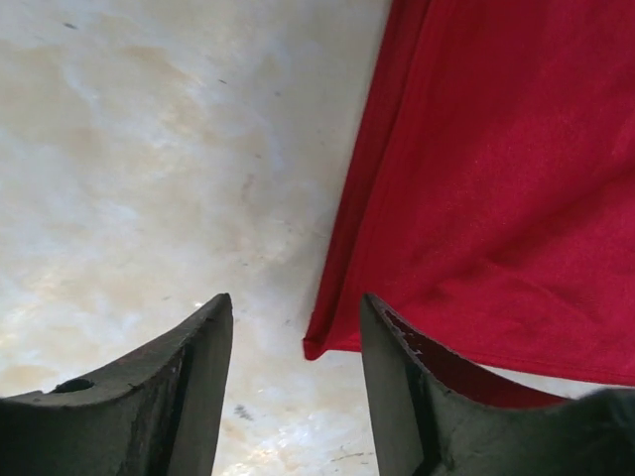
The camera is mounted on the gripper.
[INFO] the point at (522,326) depth estimate (mm): 192
[INFO] the point at (616,125) distance from lens (mm): 152
[INFO] the point at (96,377) z distance from camera (mm): 76
[INFO] the point at (626,314) to the point at (221,401) dist (mm): 180
[INFO] lens-to-point at (50,224) distance (mm): 158
[INFO] depth reading for the point at (221,401) (mm): 125
[INFO] the point at (626,314) depth (mm): 193
[INFO] lens-to-point at (217,273) distance (mm): 172
